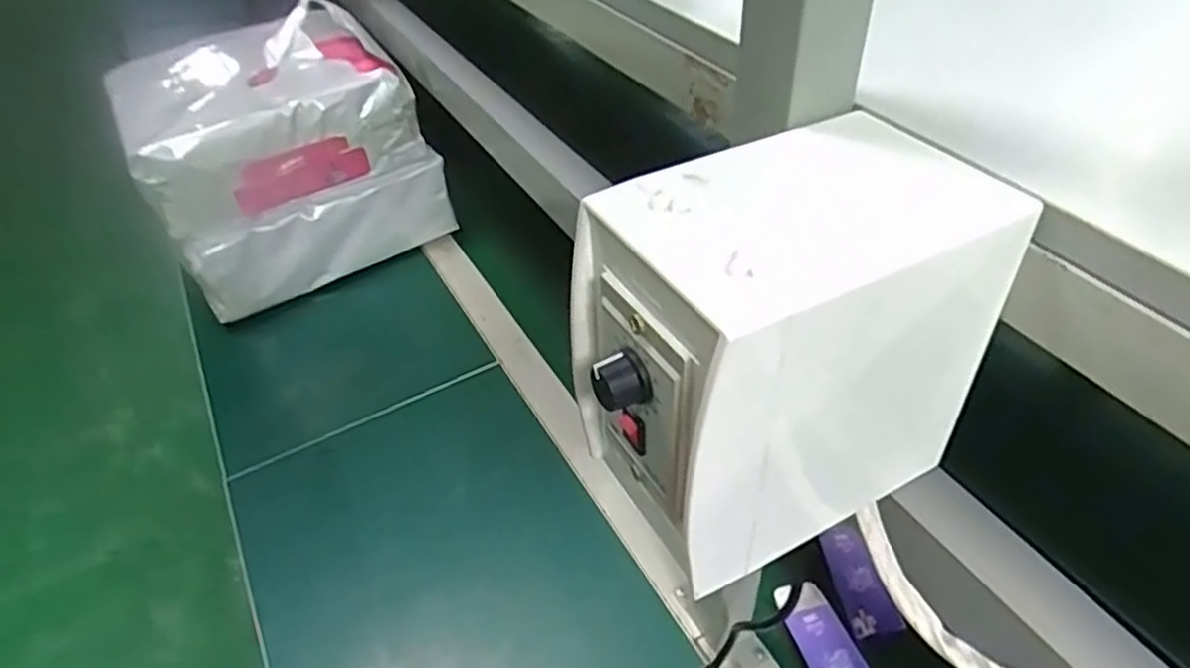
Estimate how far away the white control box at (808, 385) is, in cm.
34.5
